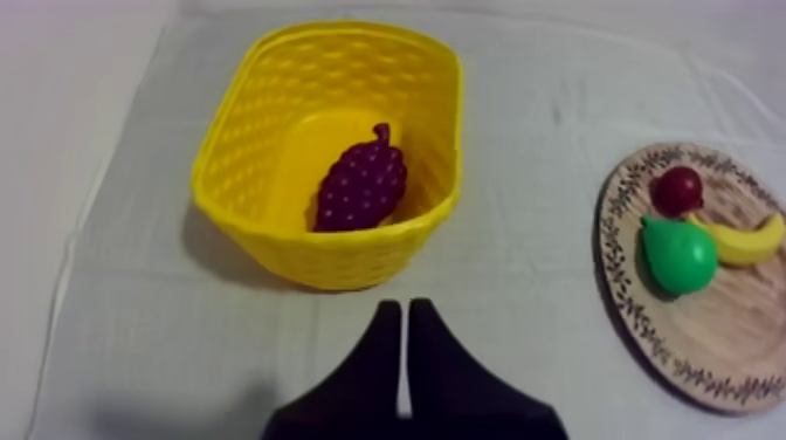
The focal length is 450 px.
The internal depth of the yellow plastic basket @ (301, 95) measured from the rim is 4.4 inches.
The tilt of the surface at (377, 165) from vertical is 82°.
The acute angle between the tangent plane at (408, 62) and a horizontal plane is 83°.
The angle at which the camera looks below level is 59°.
